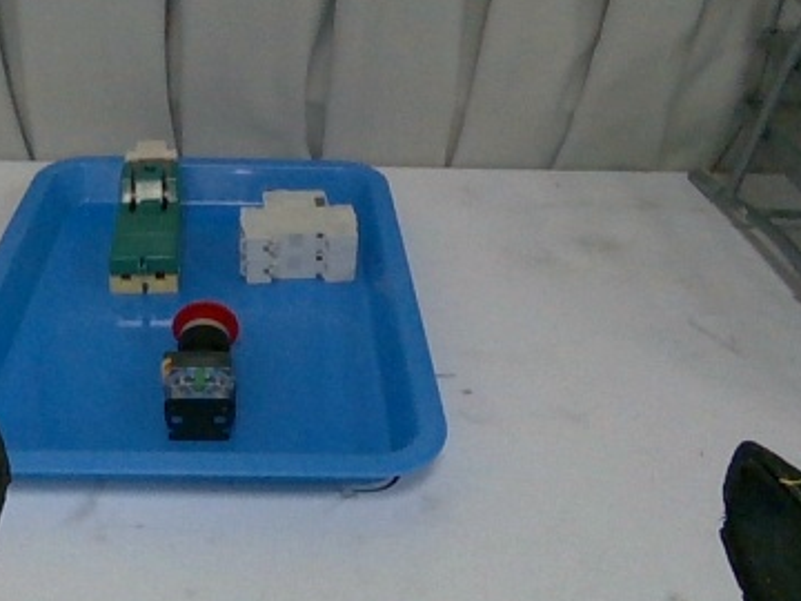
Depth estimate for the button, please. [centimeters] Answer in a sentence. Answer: In this image, the depth of the button is roughly 46.1 cm.
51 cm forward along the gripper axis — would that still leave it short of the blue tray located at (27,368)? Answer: no
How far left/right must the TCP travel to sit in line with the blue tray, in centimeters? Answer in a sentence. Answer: The side-to-side move that centers the gripper on the blue tray is 15.1 cm to the left.
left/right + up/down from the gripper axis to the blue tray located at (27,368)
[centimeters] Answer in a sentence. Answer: Move the gripper 15.1 cm to the left and 25.3 cm down.
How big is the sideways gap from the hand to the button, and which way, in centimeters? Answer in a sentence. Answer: Seen from the wrist camera, the button is offset from the fingertips by 4.4 cm to the left.
